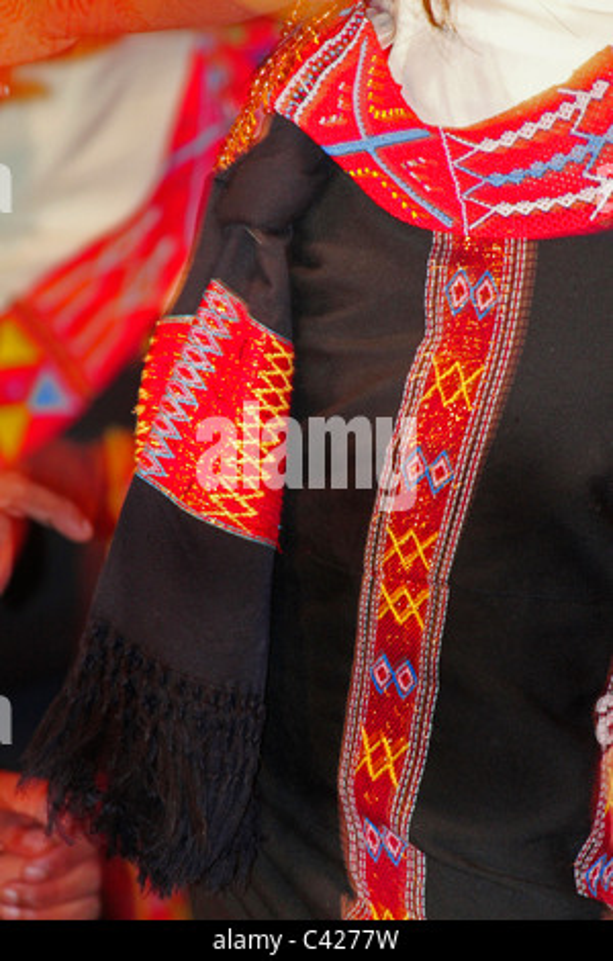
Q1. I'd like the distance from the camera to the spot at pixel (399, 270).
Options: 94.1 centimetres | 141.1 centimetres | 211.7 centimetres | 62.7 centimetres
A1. 94.1 centimetres

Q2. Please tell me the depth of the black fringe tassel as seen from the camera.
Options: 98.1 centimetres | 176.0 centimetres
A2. 98.1 centimetres

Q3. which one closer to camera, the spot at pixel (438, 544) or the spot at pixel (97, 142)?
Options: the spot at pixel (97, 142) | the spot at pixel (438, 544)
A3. the spot at pixel (438, 544)

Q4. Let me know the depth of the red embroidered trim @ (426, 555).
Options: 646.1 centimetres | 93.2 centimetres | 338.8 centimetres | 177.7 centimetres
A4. 93.2 centimetres

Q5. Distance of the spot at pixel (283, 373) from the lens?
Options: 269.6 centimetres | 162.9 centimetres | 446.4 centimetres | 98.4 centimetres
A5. 98.4 centimetres

